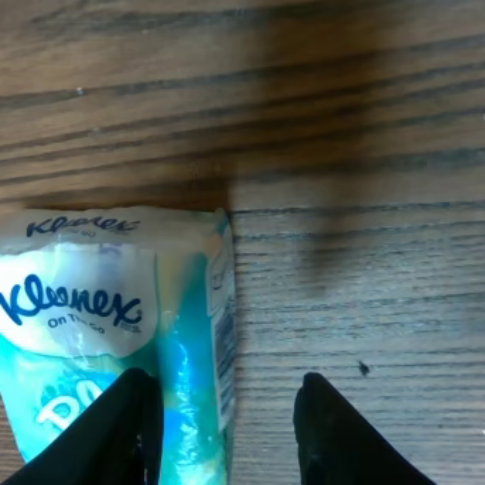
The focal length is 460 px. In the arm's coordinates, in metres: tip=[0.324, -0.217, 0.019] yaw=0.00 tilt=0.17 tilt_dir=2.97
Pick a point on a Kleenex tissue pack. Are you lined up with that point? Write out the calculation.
Kleenex tissue pack: pixel (99, 286)
Where the gripper would land: (222, 384)
Error right in the image ≈ -0.023 m
Error up in the image ≈ 0.024 m
Image right, in the arm's axes = (cos(yaw), sin(yaw)) = (cos(0.00), sin(0.00)) = (1.000, 0.000)
Image up, in the arm's axes = (-sin(yaw), cos(yaw)) = (0.000, 1.000)
Move = error right · image right + error up · image up = -0.023 · (1.000, 0.000) + 0.024 · (0.000, 1.000) = (-0.023, 0.024) m
Target = tip + move = (0.324, -0.217) + (-0.023, 0.024) = (0.301, -0.193) m
Length of the move = √((-0.023)² + 0.024²) = 0.033 m
Lined up (within 0.02 m)? 0.033 ≥ 0.02, so no
